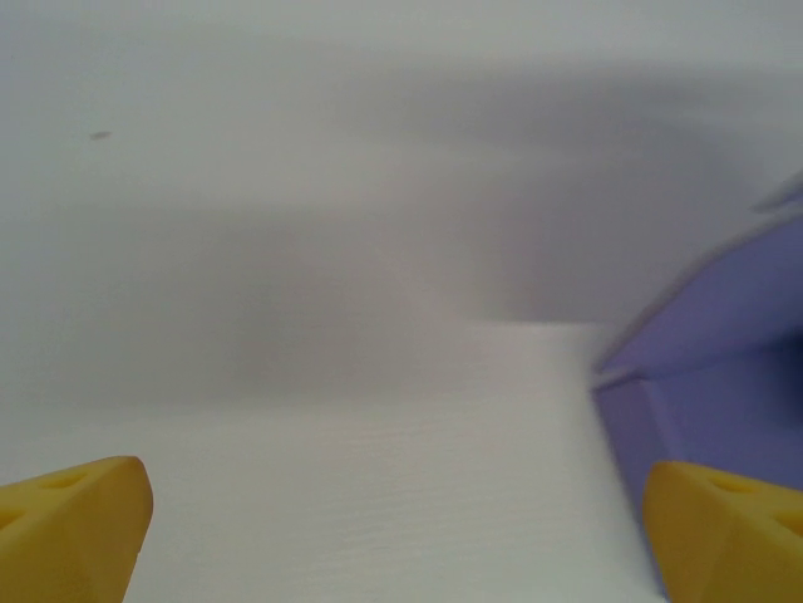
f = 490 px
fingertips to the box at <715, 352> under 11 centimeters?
No.
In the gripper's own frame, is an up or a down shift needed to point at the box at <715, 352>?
Down.
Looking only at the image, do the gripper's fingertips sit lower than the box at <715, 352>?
Yes.
